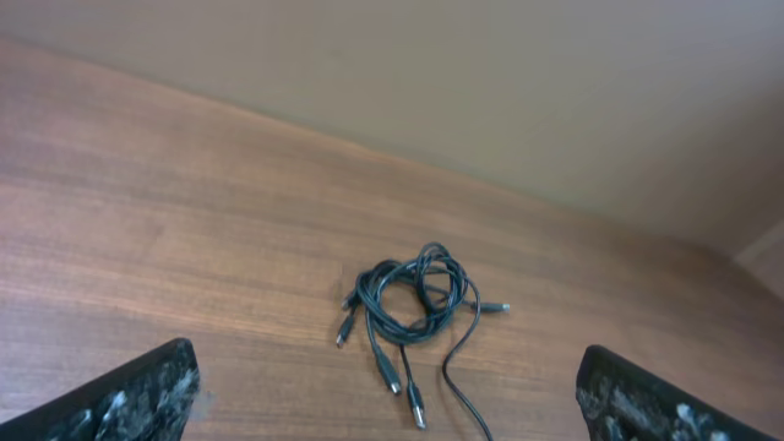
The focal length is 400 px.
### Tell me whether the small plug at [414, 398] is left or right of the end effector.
Right, as far as I can tell.

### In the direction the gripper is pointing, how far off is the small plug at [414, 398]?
13.8 cm from the fingertips.

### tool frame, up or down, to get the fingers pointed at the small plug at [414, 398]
Move down.

